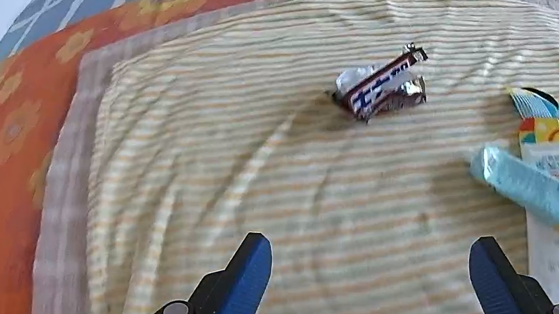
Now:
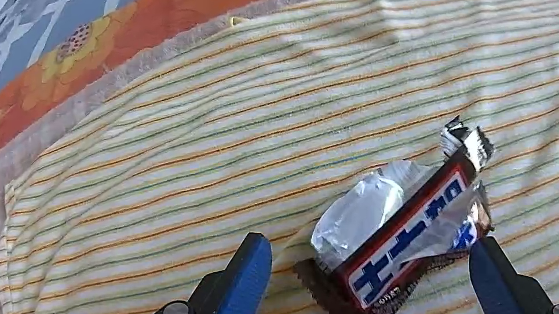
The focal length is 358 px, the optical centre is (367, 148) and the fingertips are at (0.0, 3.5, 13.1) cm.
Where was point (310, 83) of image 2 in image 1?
[341, 33]
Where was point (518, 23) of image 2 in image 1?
[469, 22]
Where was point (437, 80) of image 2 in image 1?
[411, 41]
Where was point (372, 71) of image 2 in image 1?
[377, 32]
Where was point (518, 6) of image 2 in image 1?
[473, 14]
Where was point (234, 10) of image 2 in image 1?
out of view
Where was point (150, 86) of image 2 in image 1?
[244, 21]
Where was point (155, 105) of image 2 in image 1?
[248, 31]
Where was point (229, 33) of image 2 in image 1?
[299, 1]
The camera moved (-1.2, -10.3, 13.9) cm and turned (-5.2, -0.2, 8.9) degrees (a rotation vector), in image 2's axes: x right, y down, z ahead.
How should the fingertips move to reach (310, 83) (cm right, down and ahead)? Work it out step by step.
Same point in image 1: (341, 33)
Lens distortion: too large to triangulate
Depth by eye ≈ 18.8 cm
Right of the camera = (x - centre x) · depth / focal length = (310 - 367) · 18.8 / 358 = -3.0 cm
Down from the camera = (y - centre y) · depth / focal length = (83 - 148) · 18.8 / 358 = -3.4 cm
From the fingertips = (right, down, depth) - fingertips = (-3.0, -3.4, 18.8) - (0.0, 3.5, 13.1) = (-3.0, -6.9, 5.7) cm
Between the fingers? no
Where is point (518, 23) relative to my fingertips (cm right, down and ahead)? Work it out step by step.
Same point in image 1: (469, 22)
Lens distortion: too large to triangulate
Depth by eye ≈ 21.0 cm
Right of the camera ≈ 9.9 cm
Down from the camera ≈ -8.2 cm
From the fingertips = (right, down, depth) - fingertips = (9.9, -8.2, 21.0) - (0.0, 3.5, 13.1) = (9.9, -11.7, 7.9) cm
Between the fingers? no
